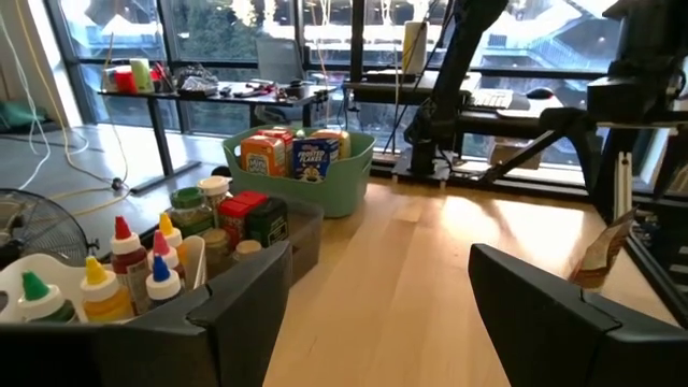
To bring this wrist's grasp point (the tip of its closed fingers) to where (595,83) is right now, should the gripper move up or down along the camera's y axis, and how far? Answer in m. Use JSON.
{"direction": "up", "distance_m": 0.144}

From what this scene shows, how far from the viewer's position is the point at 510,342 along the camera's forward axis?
8.3 centimetres

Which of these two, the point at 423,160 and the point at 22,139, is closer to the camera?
the point at 423,160

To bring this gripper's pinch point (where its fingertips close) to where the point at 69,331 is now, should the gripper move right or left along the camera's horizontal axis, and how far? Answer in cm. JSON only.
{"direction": "left", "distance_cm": 3.9}

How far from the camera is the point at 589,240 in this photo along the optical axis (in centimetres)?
57.6

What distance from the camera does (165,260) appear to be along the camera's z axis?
0.348 metres

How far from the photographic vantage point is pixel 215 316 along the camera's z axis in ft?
0.203

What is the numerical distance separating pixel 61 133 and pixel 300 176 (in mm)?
4935

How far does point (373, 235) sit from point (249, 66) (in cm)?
354.7

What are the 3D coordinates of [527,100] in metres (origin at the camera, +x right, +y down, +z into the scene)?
(0.695, -0.372, 1.334)

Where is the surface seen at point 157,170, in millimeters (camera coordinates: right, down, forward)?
(-1739, -243, 3171)

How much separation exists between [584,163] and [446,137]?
1.135 feet

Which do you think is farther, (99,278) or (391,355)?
(391,355)

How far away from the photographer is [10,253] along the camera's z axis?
1380 millimetres

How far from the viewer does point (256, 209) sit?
484 mm

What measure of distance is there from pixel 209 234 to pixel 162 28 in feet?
14.177

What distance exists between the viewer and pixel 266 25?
343.9cm

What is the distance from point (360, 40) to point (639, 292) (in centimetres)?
110.6

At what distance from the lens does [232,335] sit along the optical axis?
0.066m

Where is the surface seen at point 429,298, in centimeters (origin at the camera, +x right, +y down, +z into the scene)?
(10.5, 13.0, 44.6)

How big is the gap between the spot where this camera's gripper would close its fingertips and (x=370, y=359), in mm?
293

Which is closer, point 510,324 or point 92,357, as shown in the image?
point 92,357

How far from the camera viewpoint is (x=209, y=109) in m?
4.009

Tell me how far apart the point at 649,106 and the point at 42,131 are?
5440mm

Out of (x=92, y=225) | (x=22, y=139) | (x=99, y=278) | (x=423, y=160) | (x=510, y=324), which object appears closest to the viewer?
(x=510, y=324)

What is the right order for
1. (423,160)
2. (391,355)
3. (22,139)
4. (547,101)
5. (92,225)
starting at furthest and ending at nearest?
(22,139), (92,225), (547,101), (423,160), (391,355)

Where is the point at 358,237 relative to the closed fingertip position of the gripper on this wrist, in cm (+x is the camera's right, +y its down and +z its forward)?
(0.9, 4.8, 47.2)
